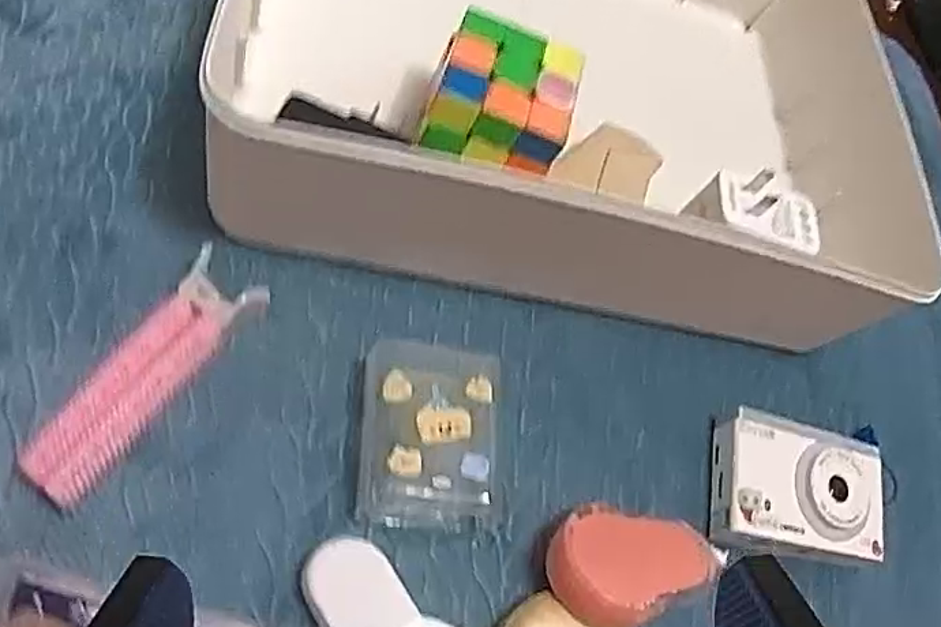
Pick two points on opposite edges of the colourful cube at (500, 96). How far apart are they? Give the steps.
Physical size ≈ 5.5 cm
Edges: (438, 73), (570, 122)
Size in the image = √((570 - 438)² + (122 - 73)²) = 141 px
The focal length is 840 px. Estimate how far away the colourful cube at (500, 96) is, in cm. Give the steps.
Distance = focal length × physical size / size in the image = 840 × 5.5 / 141 = 32.8 cm
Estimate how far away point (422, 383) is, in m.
0.28
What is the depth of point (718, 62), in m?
0.45
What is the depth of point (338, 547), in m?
0.27
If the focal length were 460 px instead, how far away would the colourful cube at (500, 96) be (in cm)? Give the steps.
Distance = focal length × physical size / size in the image = 460 × 5.5 / 141 = 17.9 cm
